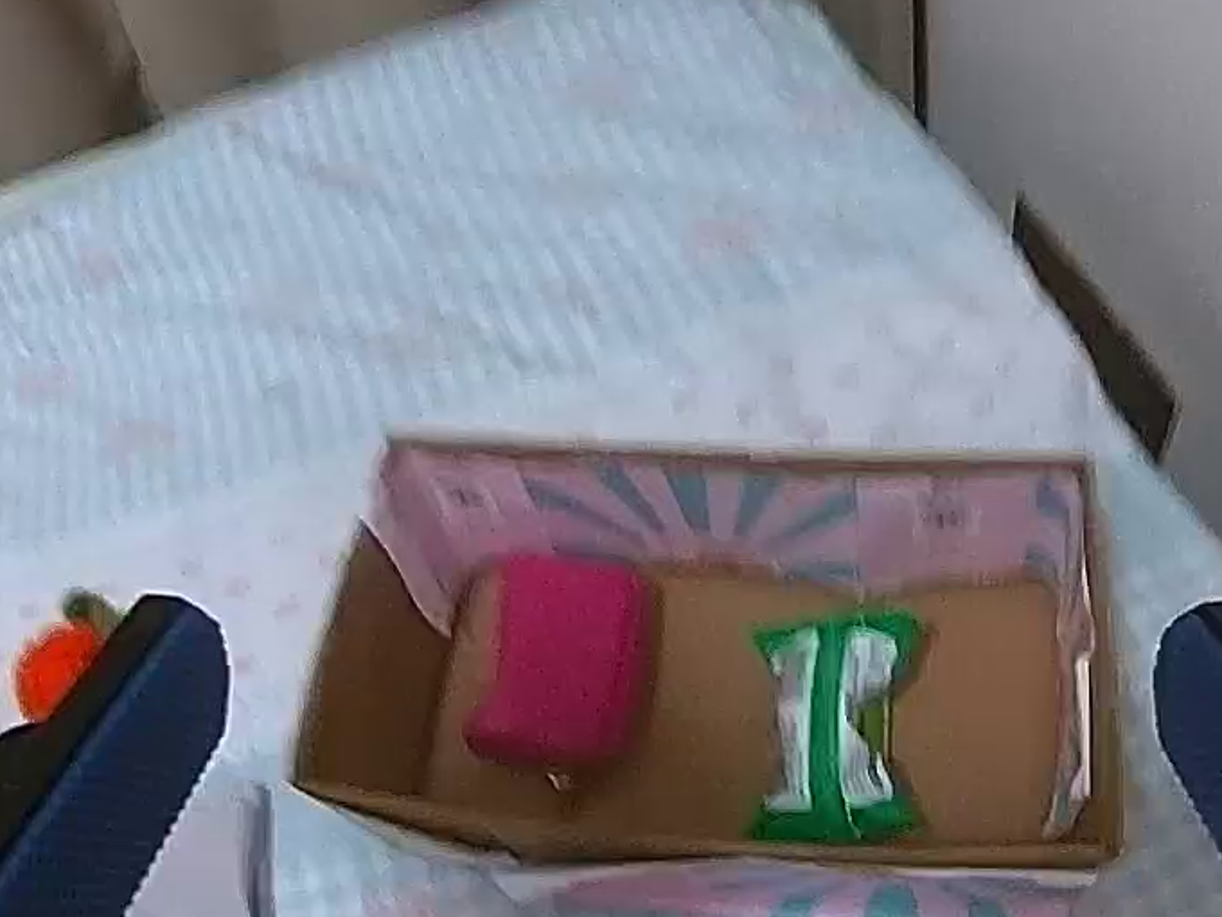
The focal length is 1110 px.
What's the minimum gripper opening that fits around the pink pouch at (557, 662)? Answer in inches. Side to side, the width of the pink pouch at (557, 662) is about 2.9 in.
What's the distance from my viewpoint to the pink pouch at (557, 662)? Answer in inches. The distance between the lens and the pink pouch at (557, 662) is 18.2 in.
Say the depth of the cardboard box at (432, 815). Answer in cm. From where the picture was taken, the cardboard box at (432, 815) is about 36.8 cm away.
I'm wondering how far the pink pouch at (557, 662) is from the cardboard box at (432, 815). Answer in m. The 3D distance between the cardboard box at (432, 815) and the pink pouch at (557, 662) comes to 0.106 m.
